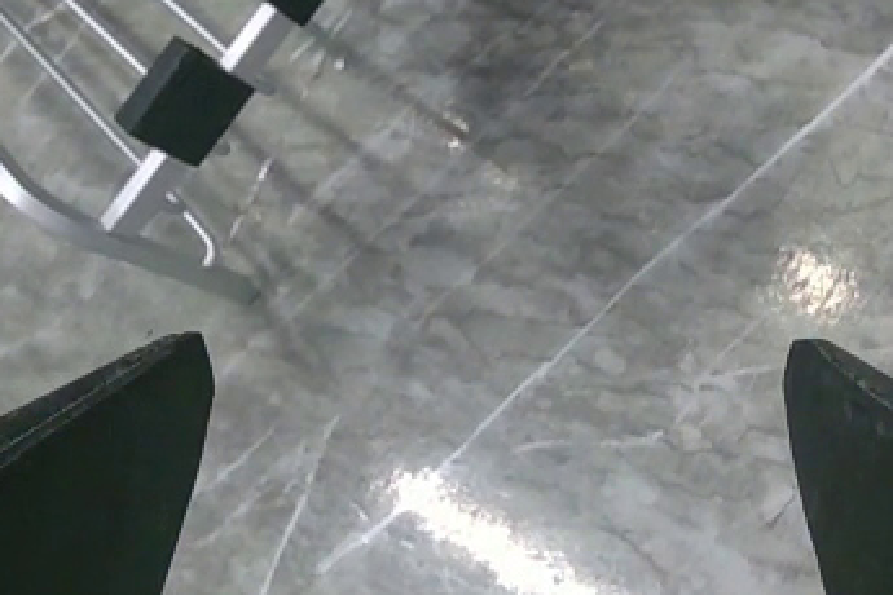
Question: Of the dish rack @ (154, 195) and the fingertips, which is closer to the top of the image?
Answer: the dish rack @ (154, 195)

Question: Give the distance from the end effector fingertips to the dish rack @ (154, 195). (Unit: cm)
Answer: 19.3

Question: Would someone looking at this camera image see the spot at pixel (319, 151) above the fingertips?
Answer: yes

